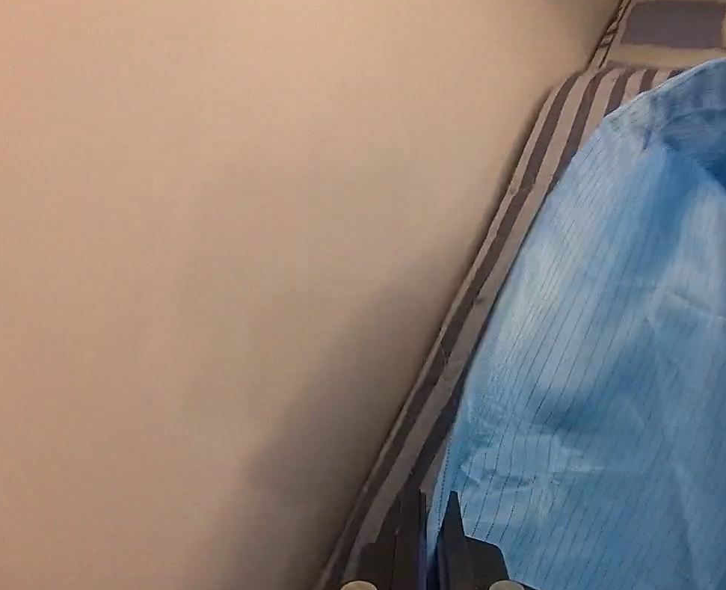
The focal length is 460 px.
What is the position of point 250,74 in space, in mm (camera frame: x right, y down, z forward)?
(-70, -135, 254)

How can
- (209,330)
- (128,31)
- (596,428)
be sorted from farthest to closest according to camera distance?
(209,330), (128,31), (596,428)

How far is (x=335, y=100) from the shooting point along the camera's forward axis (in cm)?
29.4

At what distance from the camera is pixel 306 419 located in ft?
0.96

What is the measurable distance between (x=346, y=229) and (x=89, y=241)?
0.17 m

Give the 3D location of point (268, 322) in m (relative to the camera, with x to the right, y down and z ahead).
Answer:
(-0.061, 0.016, 0.292)

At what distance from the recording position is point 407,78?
32.6cm

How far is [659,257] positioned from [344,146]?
0.22 meters

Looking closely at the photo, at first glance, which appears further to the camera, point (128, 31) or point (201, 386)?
point (201, 386)

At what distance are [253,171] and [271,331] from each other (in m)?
0.10

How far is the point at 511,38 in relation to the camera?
368mm

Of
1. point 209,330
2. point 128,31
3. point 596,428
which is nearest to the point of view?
point 596,428

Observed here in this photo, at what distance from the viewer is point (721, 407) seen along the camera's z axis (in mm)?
125

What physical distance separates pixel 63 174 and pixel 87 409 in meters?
0.13

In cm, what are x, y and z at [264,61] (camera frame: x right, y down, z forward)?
(-6.3, -14.6, 25.8)

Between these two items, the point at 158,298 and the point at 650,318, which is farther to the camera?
the point at 158,298

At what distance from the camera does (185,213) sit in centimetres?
24.9

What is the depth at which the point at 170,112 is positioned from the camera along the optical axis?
0.23 m

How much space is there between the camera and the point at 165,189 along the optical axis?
239mm

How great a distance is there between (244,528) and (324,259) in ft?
0.63

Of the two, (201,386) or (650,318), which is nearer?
(650,318)

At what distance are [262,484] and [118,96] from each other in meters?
0.26

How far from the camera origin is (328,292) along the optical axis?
0.32 metres
